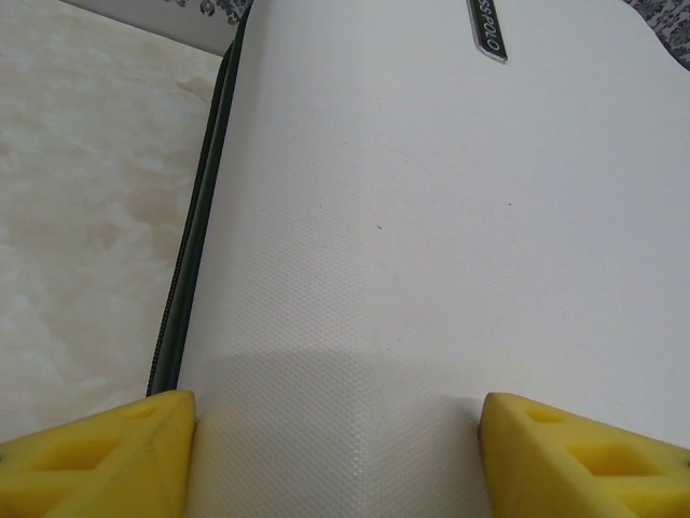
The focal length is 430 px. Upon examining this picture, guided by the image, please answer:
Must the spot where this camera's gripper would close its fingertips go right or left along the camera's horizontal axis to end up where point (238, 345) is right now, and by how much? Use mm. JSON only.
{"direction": "left", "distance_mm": 22}

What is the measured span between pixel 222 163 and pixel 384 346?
0.073 meters

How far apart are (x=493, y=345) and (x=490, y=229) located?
0.115 feet

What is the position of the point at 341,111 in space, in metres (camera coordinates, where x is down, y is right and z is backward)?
(-0.043, 0.001, -0.120)

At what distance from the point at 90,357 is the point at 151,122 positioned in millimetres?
204

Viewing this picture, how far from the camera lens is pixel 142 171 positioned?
1.094ft

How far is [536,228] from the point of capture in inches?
5.16

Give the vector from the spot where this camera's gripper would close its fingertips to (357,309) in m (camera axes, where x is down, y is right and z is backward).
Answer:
(-0.024, 0.004, -0.001)

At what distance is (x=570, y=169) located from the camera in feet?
0.501

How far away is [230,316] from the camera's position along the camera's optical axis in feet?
0.315

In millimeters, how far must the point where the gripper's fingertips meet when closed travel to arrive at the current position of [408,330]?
24

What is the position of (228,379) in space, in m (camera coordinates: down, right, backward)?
(0.025, -0.023, -0.090)

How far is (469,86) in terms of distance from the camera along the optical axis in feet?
0.487

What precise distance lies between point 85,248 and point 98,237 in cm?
1.2

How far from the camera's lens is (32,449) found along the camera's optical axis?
0.067m

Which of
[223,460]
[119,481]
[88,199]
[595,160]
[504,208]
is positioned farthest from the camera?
[88,199]

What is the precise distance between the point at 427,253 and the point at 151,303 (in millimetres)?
236

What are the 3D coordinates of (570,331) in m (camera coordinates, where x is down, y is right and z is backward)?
(0.020, 0.066, -0.119)

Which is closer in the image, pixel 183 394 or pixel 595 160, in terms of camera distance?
pixel 183 394

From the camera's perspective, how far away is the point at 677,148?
0.650 feet

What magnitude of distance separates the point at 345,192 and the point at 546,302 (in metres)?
0.065

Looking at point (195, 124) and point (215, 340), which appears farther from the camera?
point (195, 124)

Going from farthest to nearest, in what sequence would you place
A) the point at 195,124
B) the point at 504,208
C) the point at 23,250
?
the point at 195,124, the point at 23,250, the point at 504,208

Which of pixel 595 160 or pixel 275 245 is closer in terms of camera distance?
pixel 275 245

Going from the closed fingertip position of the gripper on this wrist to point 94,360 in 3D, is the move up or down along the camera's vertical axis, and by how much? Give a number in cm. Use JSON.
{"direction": "down", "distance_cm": 2.6}

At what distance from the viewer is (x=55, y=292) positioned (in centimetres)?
26.8

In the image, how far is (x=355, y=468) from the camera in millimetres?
80
